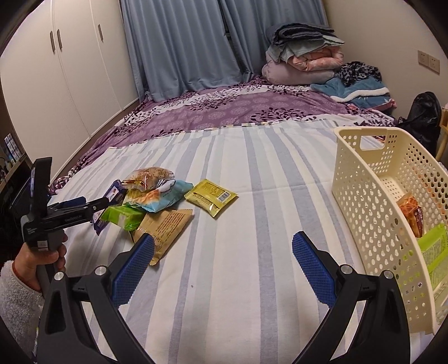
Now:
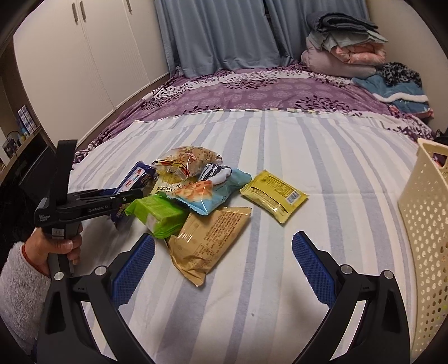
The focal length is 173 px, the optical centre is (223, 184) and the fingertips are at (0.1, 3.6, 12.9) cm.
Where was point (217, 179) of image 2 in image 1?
[163, 188]
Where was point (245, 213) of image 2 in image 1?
[187, 213]
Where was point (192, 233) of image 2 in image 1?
[147, 227]
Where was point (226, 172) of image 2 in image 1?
[170, 182]
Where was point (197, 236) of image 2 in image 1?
[150, 228]
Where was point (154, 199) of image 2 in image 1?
[123, 207]
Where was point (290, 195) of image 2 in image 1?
[222, 195]
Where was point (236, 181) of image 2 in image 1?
[180, 189]
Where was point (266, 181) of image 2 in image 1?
[204, 186]
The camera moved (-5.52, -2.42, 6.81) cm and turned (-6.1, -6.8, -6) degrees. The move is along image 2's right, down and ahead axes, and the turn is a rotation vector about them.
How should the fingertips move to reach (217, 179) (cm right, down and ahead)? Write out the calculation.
In image 1: (163, 188)
Lens distortion: too large to triangulate
Estimated depth ≈ 20.2 cm
Right of the camera = (x - centre x) · depth / focal length = (217 - 223) · 20.2 / 173 = -0.7 cm
Down from the camera = (y - centre y) · depth / focal length = (179 - 184) · 20.2 / 173 = -0.6 cm
Offset = (right, down, depth) - fingertips = (-0.7, -0.6, 20.2) - (0.1, 3.6, 12.9) = (-0.8, -4.2, 7.3) cm
Is that point where the fingertips would close? no
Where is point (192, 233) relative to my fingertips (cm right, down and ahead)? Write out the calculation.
In image 1: (147, 227)
Lens distortion: small
Without the rotation = (147, 227) rotated by (6.1, 6.8, 6) degrees = (169, 200)
Disparity in y = 200 - 233 = -33 px
Pixels from centre = 200 - 184 = 16 px
Depth = (focal length · move down - pixels from centre · move ahead) / disparity = (173 · (-2.42) - 16 · 6.81) / (-33) = (-418.66 - 108.96) / (-33) = -527.62 / (-33) = 16.0 cm
Right of the camera ≈ -3.0 cm
Down from the camera ≈ 4.7 cm
Offset = (right, down, depth) - fingertips = (-3.0, 4.7, 16.0) - (0.1, 3.6, 12.9) = (-3.1, 1.1, 3.1) cm
Is that point where the fingertips would close? no
